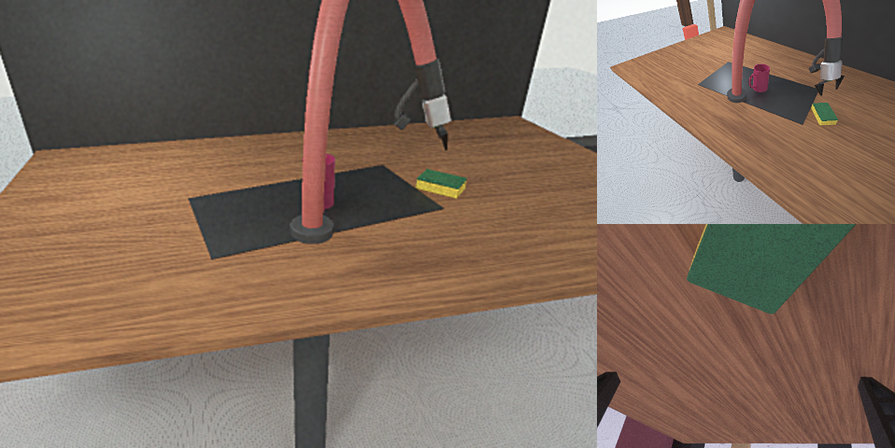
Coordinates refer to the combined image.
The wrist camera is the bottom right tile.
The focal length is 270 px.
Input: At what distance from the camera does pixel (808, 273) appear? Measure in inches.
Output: About 6.5 inches
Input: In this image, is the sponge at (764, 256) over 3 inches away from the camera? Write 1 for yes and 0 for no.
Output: 1
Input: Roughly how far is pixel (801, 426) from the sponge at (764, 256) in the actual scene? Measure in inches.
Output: About 16.6 inches
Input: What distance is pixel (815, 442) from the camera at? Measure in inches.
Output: About 23.4 inches
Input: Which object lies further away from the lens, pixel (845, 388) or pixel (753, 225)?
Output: Pixel (845, 388)
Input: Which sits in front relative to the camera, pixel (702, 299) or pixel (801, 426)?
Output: Pixel (702, 299)
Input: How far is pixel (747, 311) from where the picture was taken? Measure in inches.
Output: About 9.8 inches
